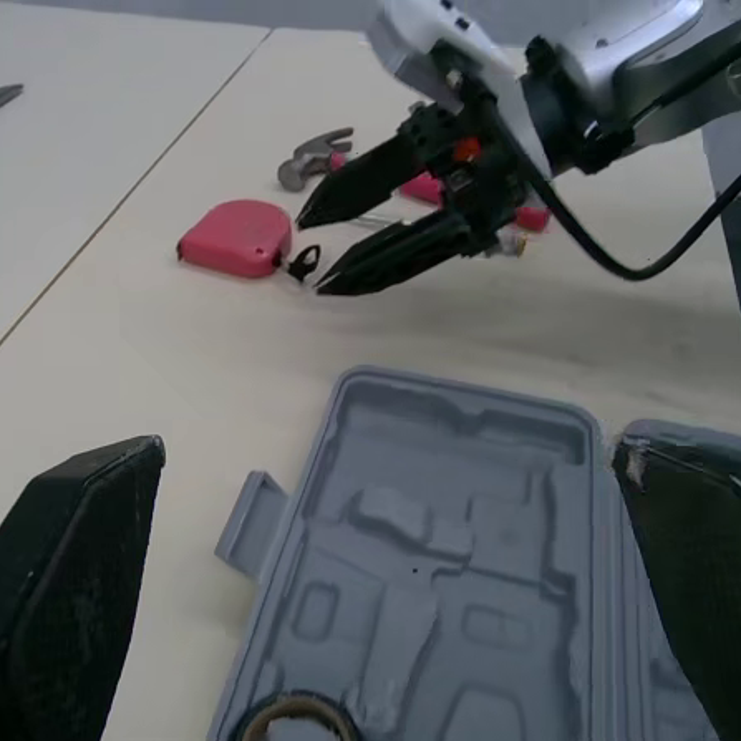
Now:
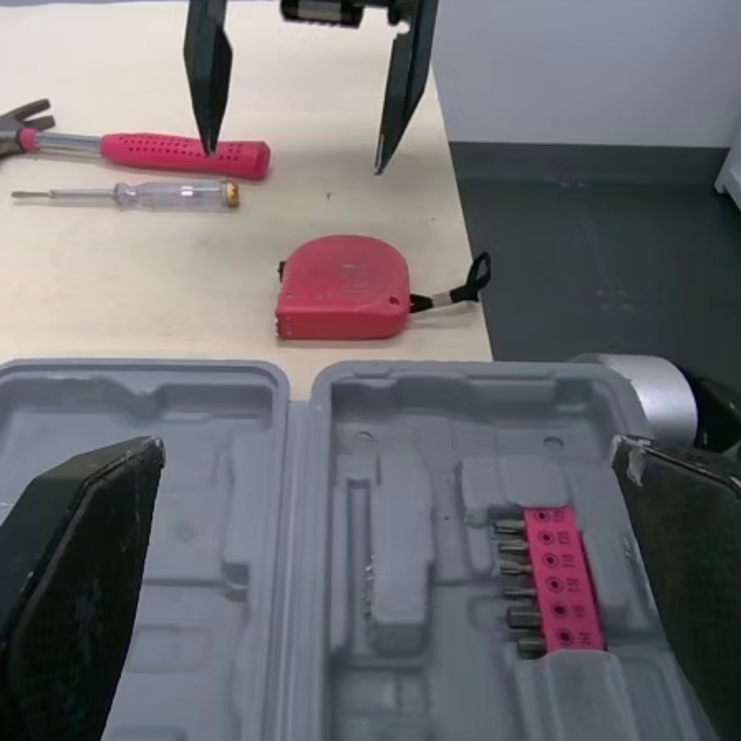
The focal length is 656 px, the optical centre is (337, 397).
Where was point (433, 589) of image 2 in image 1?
hidden
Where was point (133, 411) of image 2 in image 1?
[455, 427]
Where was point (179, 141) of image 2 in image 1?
hidden
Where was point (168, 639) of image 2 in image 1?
[496, 620]
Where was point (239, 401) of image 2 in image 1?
[548, 435]
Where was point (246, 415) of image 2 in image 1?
[549, 446]
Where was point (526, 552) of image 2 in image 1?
out of view
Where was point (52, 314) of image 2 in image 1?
[367, 325]
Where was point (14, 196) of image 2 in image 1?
hidden
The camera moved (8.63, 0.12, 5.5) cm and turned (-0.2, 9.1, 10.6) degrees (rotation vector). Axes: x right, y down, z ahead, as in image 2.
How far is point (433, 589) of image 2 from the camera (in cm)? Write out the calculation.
Match in image 1: hidden, so can't triangulate
Depth ~ 20.3 cm
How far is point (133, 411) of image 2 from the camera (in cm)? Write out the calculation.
Match in image 1: (455, 427)
Lens distortion: small
Corrected for the turn = (455, 427) rotated by (0.2, -9.1, -10.6) degrees = (353, 412)
Disparity in x = 353 - 133 = 220 px
Pixels from centre = 353 - 337 = 16 px
Depth = (focal length * move right - pixels from centre * move ahead) / disparity = (656 * 8.63 - 16 * 5.5) / 220 = (5661.28 - 88) / 220 = 5573.28 / 220 = 25.3 cm
